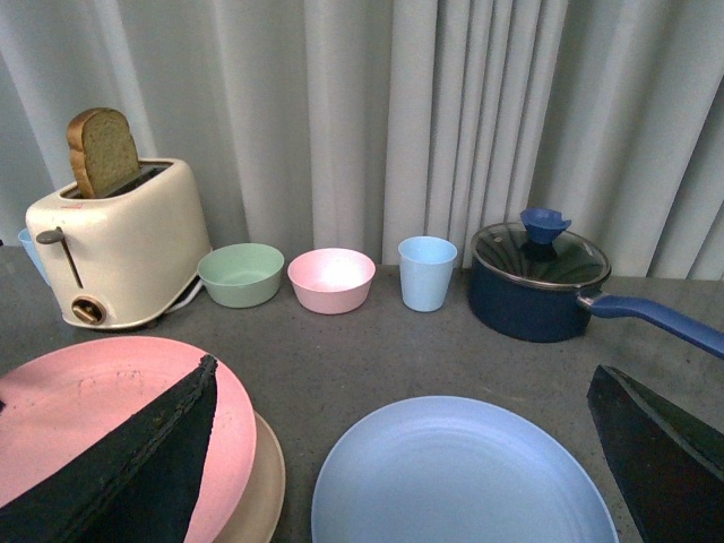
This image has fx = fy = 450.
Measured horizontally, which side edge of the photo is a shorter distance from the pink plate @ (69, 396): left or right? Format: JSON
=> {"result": "left"}
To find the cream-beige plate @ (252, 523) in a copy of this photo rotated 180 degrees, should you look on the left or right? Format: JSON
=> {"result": "right"}
